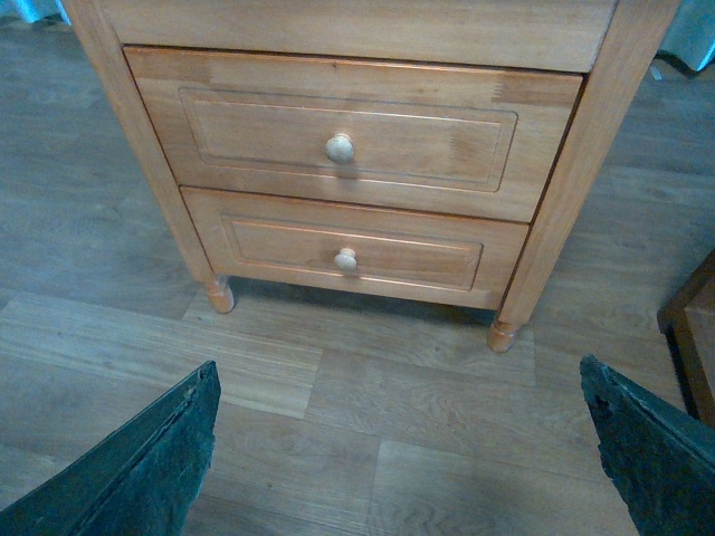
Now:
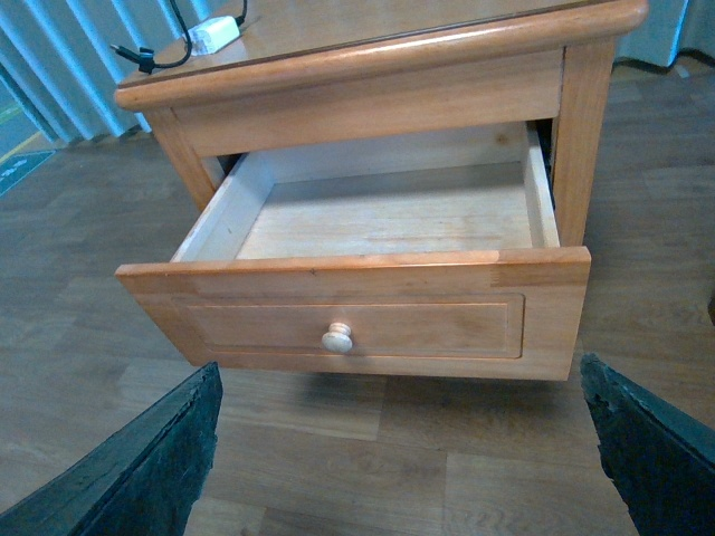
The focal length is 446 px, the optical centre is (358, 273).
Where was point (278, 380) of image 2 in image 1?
[197, 337]
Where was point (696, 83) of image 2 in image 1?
[668, 87]
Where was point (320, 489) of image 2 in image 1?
[232, 468]
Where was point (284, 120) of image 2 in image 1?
[245, 11]
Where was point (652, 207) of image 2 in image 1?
[615, 204]
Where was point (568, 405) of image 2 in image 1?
[512, 400]
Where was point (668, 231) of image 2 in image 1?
[628, 232]
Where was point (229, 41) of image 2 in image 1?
out of view
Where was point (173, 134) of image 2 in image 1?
[85, 1]
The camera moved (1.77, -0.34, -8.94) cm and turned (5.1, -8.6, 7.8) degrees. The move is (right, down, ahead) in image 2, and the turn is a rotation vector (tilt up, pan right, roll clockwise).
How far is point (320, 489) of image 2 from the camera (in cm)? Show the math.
Same point in image 1: (232, 468)
Lens distortion: small
Corrected for the turn = (232, 468) rotated by (-5.1, 8.6, -7.8) degrees = (328, 523)
Disparity in y = 523 - 489 = 34 px
Pixels from centre = 523 - 273 = 250 px
Depth = (focal length * move down - pixels from centre * move ahead) / disparity = (446 * (-0.34) - 250 * (-8.94)) / 34 = (-151.64 - (-2235)) / 34 = 2083.36 / 34 = 61.3 cm
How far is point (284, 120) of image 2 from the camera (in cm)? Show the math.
Same point in image 1: (245, 11)
Lens distortion: small
Corrected for the turn = (245, 11) rotated by (-5.1, 8.6, -7.8) degrees = (288, 80)
Disparity in y = 80 - 120 = -40 px
Pixels from centre = 80 - 273 = -193 px
Depth = (focal length * move down - pixels from centre * move ahead) / disparity = (446 * (-0.34) - (-193) * (-8.94)) / (-40) = (-151.64 - 1725.42) / (-40) = -1877.06 / (-40) = 46.9 cm
